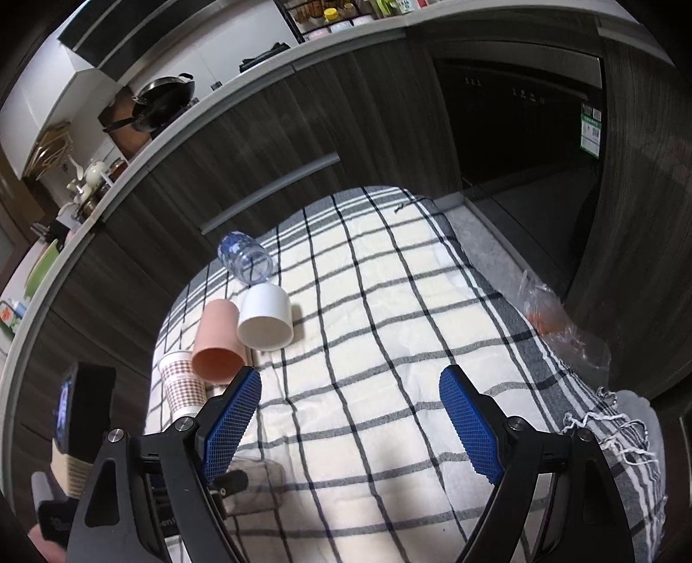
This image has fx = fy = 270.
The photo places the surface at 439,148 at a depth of 80.0 centimeters.
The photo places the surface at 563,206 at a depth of 39.4 centimeters.
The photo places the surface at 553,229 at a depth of 46.5 centimeters.
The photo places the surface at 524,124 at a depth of 37.4 centimeters.
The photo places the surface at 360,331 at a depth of 29.2 centimeters.
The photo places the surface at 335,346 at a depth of 29.2 centimeters.
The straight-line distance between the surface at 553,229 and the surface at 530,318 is 22.7 centimeters.
